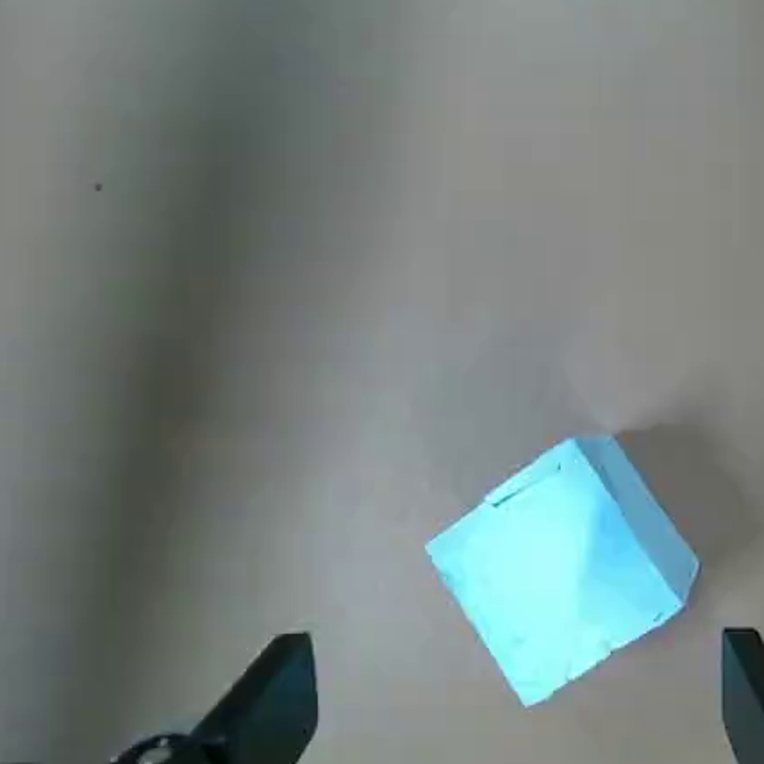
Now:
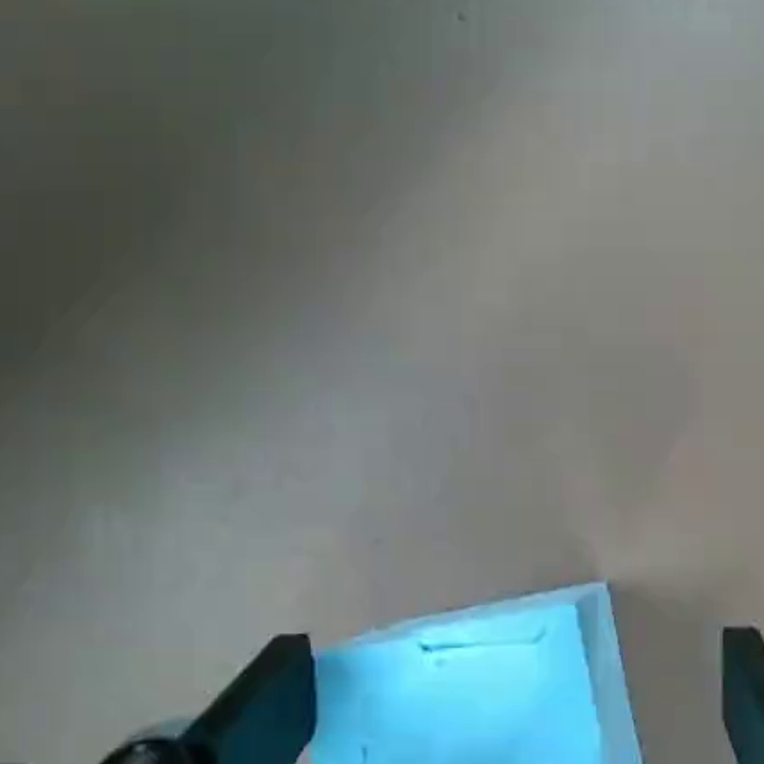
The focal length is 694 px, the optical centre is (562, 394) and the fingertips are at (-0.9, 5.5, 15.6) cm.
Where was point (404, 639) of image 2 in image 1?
[480, 505]
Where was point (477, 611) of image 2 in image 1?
[516, 478]
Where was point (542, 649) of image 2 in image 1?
[563, 477]
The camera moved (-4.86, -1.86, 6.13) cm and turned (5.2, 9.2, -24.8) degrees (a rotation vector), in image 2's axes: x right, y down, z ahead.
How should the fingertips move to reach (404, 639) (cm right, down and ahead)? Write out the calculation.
In image 1: (480, 505)
Lens distortion: small
With the camera's turn undone = (480, 505) rotated by (-5.2, -9.2, 24.8) degrees = (309, 502)
Disparity in y = 502 - 639 = -137 px
Pixels from centre = 502 - 394 = 108 px
Depth = (focal length * move down - pixels from centre * move ahead) / disparity = (694 * (-1.86) - 108 * 6.13) / (-137) = (-1290.84 - 662.04) / (-137) = -1952.88 / (-137) = 14.3 cm
Right of the camera = (x - centre x) * depth / focal length = (404 - 562) * 14.3 / 694 = -3.3 cm
Down from the camera = (y - centre y) * depth / focal length = (639 - 394) * 14.3 / 694 = 5.0 cm
From the fingertips = (right, down, depth) - fingertips = (-3.3, 5.0, 14.3) - (-0.9, 5.5, 15.6) = (-2.4, -0.5, -1.3) cm
Between the fingers? maybe
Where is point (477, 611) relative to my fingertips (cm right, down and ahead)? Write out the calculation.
In image 1: (516, 478)
Lens distortion: small
With the camera's turn undone = (516, 478) rotated by (-5.2, -9.2, 24.8) degrees = (357, 491)
Disparity in x = 357 - 477 = -120 px
Pixels from centre = 357 - 562 = -205 px
Depth = (focal length * move right - pixels from centre * move ahead) / disparity = (694 * (-4.86) - (-205) * 6.13) / (-120) = (-3372.84 - (-1256.65)) / (-120) = -2116.19 / (-120) = 17.6 cm
Right of the camera = (x - centre x) * depth / focal length = (477 - 562) * 17.6 / 694 = -2.2 cm
Down from the camera = (y - centre y) * depth / focal length = (611 - 394) * 17.6 / 694 = 5.5 cm
From the fingertips = (right, down, depth) - fingertips = (-2.2, 5.5, 17.6) - (-0.9, 5.5, 15.6) = (-1.3, 0.0, 2.0) cm
Between the fingers? no
